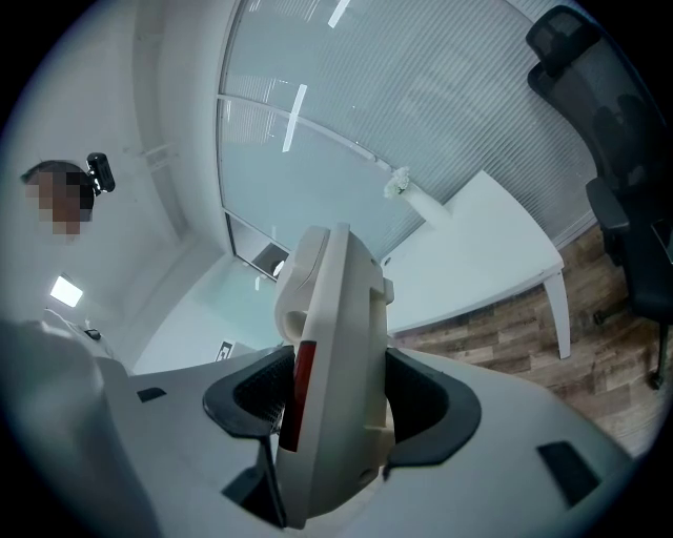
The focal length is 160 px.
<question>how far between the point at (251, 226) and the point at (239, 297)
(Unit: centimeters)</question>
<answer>Roughly 101.0 centimeters</answer>
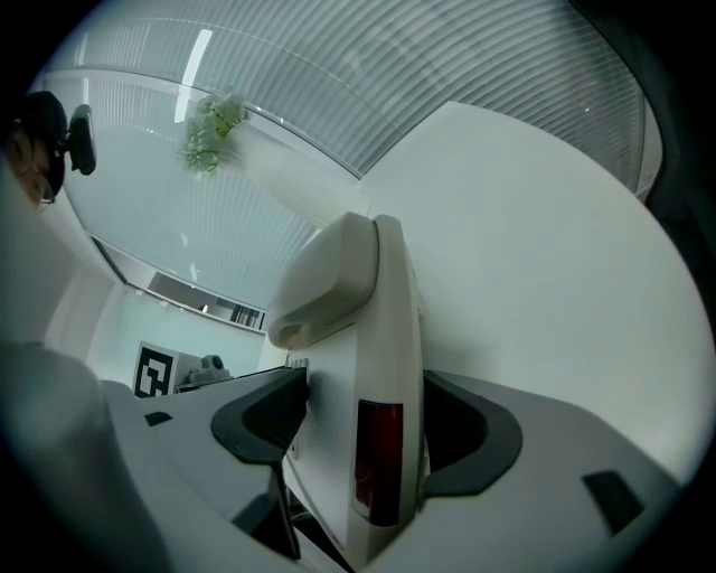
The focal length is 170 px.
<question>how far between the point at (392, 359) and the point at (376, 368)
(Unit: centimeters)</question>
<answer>Roughly 0.9 centimeters</answer>
